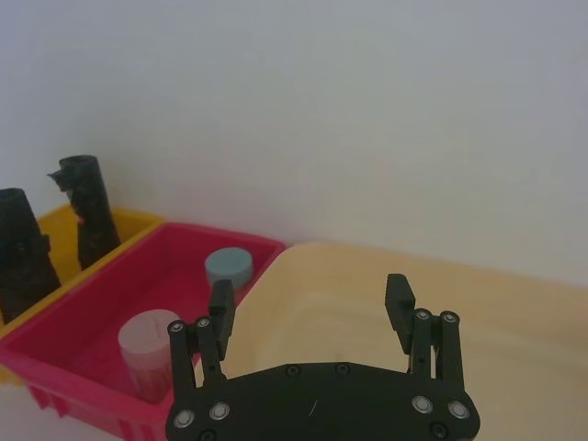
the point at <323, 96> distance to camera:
35 centimeters
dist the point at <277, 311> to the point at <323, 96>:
23 centimeters
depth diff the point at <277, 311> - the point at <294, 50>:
6 centimeters
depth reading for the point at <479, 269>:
37 centimeters
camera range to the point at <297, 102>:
37 centimeters
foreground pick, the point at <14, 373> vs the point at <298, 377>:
the point at <298, 377>
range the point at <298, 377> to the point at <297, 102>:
30 centimeters
